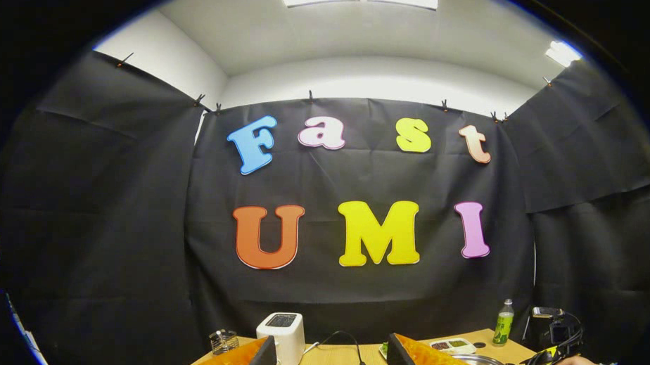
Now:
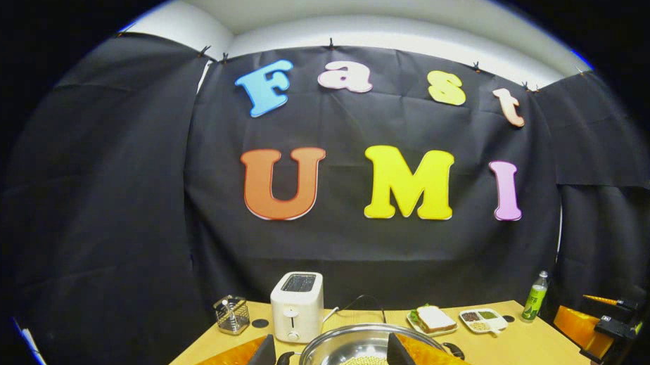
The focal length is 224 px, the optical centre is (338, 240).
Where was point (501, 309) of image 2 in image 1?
[473, 337]
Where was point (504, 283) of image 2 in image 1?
[476, 314]
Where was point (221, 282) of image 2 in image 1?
[216, 319]
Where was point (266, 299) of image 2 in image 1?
[254, 335]
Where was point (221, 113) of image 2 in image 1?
[216, 168]
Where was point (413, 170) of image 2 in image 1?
[381, 222]
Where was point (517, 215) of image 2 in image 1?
[485, 251]
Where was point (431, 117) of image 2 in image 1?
[398, 168]
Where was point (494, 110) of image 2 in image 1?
[459, 151]
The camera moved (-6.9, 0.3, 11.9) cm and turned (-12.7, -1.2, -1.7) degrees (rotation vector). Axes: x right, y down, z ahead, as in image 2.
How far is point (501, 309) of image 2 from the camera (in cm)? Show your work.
Match in image 1: (473, 337)
Lens distortion: too large to triangulate
Estimated depth ≈ 63.7 cm
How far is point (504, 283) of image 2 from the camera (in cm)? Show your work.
Match in image 1: (476, 314)
Lens distortion: too large to triangulate
Estimated depth ≈ 79.3 cm
